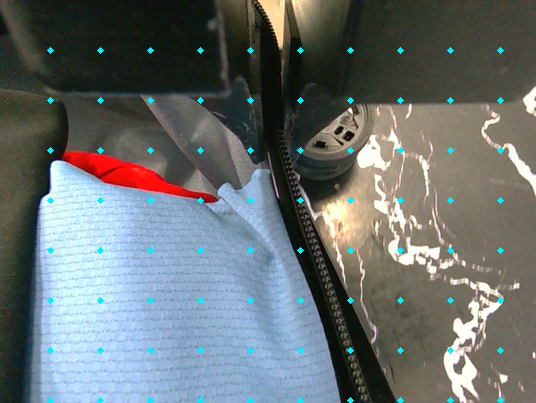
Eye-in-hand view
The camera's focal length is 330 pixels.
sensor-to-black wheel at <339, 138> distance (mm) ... 200
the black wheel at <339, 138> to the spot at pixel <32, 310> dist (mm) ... 169
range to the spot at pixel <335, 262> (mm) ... 207
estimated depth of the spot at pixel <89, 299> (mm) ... 98
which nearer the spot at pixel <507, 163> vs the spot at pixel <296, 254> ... spot at pixel <296, 254>
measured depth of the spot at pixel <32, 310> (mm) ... 103
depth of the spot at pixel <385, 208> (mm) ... 214
